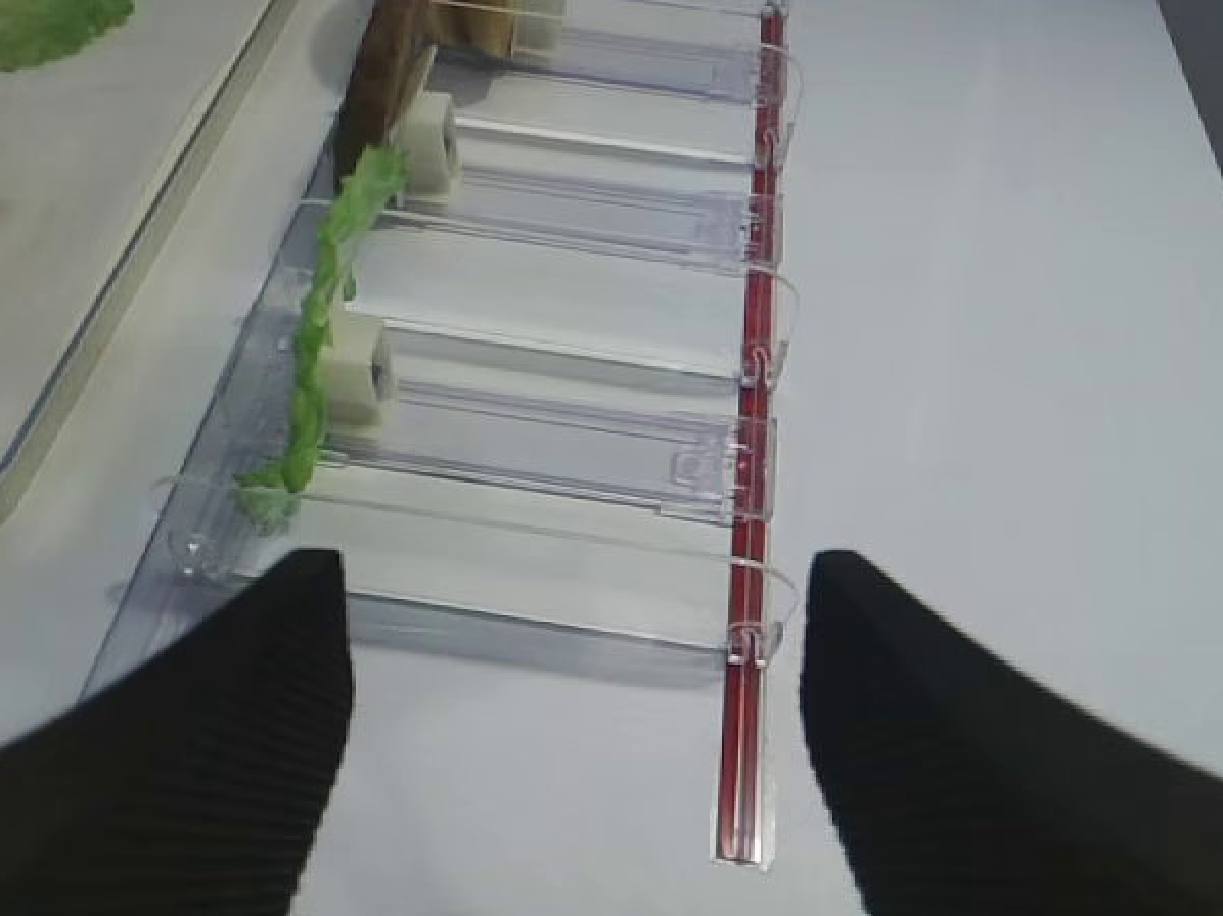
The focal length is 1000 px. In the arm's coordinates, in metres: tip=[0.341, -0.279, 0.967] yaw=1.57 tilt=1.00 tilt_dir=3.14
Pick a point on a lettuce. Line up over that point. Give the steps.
Lettuce: pixel (324, 326)
Where the gripper would land: (569, 870)
Error right in the picture ≈ -0.061 m
Error up in the picture ≈ 0.101 m
Picture right, in the arm's axes = (cos(yaw), sin(yaw)) = (cos(1.57), sin(1.57)) = (0.001, 1.000)
Picture up, in the arm's axes = (-sin(yaw), cos(yaw)) = (-1.000, 0.001)
Move = error right × picture right + error up × picture up = -0.061 × (0.001, 1.000) + 0.101 × (-1.000, 0.001) = (-0.101, -0.061) m
Target = tip + move = (0.341, -0.279) + (-0.101, -0.061) = (0.240, -0.340) m
Length of the move = √((-0.101)² + (-0.061)²) = 0.118 m
Lined up to begin with (within 0.02 m)? 0.118 ≥ 0.02, so no
